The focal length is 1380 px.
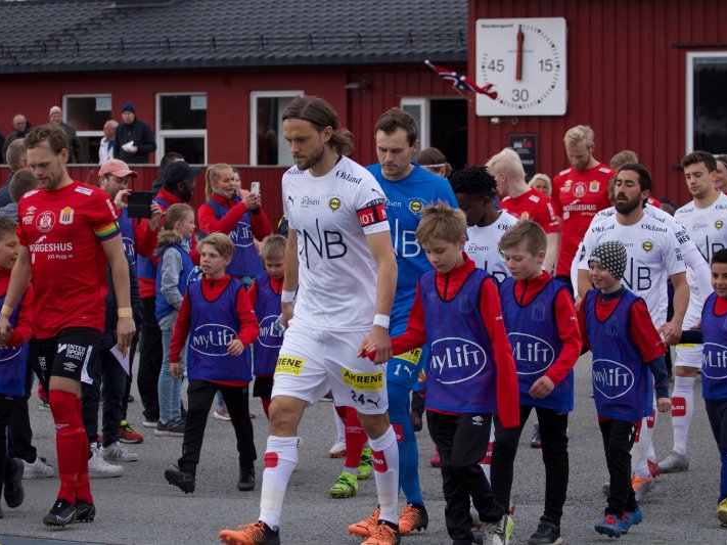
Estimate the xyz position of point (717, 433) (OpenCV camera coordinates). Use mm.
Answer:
(2106, 956, 8198)

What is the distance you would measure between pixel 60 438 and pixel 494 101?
14.8 m

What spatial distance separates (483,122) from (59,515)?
14995 millimetres

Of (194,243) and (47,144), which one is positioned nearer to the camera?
(47,144)

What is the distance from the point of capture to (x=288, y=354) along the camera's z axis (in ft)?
23.3

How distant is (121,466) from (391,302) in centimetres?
364

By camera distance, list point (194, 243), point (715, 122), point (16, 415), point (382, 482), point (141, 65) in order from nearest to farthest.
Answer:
point (382, 482) → point (16, 415) → point (194, 243) → point (715, 122) → point (141, 65)

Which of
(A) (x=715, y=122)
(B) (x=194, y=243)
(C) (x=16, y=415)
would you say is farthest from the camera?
(A) (x=715, y=122)

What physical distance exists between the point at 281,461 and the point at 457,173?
7.99 ft

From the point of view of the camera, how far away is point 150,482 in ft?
31.1

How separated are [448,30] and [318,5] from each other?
4.14 meters

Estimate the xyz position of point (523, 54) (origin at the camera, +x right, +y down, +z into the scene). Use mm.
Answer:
(2450, -3345, 21137)

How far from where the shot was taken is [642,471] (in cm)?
865

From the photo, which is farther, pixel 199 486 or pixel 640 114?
pixel 640 114

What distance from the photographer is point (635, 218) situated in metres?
9.20

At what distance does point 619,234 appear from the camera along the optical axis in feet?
30.1

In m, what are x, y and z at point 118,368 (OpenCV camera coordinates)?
(-1.81, 0.71, 10.15)

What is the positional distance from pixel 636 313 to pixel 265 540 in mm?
2534

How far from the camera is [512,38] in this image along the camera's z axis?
21199mm

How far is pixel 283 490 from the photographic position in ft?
22.5

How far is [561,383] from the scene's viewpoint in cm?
734

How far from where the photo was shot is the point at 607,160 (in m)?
21.3

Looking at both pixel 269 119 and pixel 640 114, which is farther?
pixel 269 119
